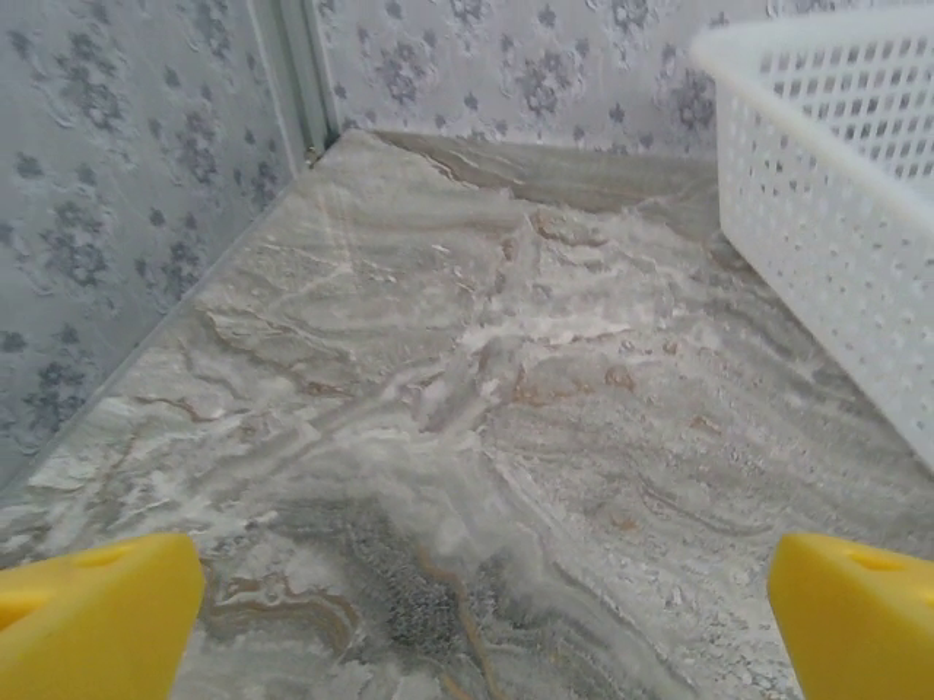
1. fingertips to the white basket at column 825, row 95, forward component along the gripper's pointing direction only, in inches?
11.0
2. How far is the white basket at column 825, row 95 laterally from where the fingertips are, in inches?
7.5 right
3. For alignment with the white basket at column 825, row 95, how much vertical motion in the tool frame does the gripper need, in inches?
2.5 up
